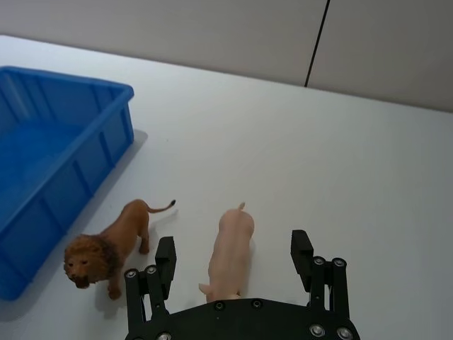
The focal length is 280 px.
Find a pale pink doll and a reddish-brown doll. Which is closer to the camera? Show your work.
Pale pink doll: pixel (233, 251), depth: about 21.1 cm
Reddish-brown doll: pixel (107, 248), depth: about 18.7 cm
Comparison: 18.7 < 21.1
Closer: reddish-brown doll
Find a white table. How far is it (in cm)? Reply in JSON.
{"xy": [368, 163], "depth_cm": 35.8}
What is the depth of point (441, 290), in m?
0.241
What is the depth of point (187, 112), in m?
0.418
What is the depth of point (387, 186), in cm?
32.9
